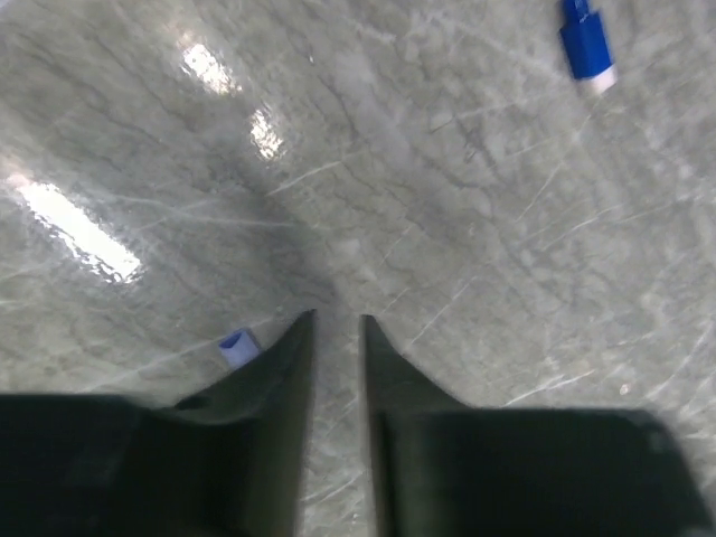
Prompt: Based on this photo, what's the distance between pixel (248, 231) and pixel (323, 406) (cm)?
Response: about 9.0 cm

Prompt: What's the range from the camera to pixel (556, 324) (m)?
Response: about 0.234 m

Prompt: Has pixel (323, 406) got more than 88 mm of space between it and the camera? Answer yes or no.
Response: yes

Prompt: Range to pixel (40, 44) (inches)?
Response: about 5.3 in

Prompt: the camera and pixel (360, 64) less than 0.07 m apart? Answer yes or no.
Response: no

